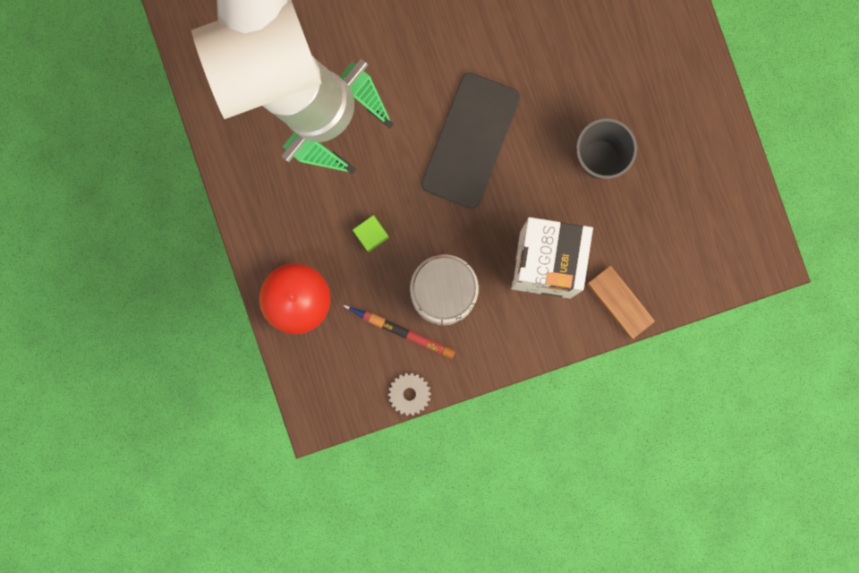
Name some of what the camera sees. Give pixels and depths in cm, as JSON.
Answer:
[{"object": "box", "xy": [552, 258], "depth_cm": 212.9}, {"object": "cube", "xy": [370, 234], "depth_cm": 230.3}]

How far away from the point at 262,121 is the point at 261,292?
0.216m

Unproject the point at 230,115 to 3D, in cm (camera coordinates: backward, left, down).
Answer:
(-184.7, 18.9, -16.3)

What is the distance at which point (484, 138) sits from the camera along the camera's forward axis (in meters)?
2.331

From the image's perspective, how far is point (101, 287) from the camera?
296.4 cm

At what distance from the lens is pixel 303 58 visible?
1.817m

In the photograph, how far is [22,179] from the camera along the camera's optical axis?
9.752 ft

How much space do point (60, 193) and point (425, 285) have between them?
963 mm

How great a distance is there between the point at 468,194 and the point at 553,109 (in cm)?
14.6

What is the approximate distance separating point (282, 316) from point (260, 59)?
1.676ft

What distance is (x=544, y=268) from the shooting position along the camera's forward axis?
2128mm

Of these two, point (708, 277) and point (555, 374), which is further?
point (555, 374)

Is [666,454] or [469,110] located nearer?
[469,110]

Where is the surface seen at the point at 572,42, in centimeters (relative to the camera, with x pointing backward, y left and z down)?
(-234.6, -17.2, -29.5)

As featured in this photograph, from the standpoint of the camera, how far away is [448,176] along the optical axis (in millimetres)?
2329

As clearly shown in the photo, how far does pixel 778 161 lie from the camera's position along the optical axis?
2973mm

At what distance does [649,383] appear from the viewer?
2.955m
